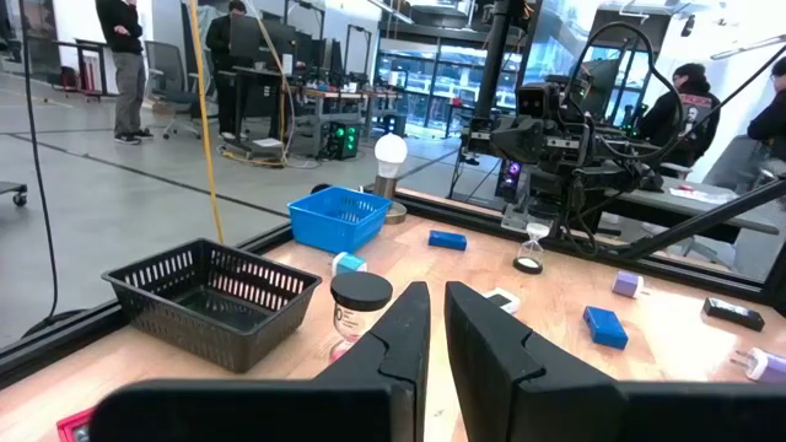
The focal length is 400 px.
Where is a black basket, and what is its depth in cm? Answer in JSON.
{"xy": [216, 300], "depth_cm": 41.2}
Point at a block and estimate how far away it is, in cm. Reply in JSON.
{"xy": [607, 332], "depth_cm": 44.2}
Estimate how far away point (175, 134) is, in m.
4.344
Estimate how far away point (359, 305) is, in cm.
27.4
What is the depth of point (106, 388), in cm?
29.1
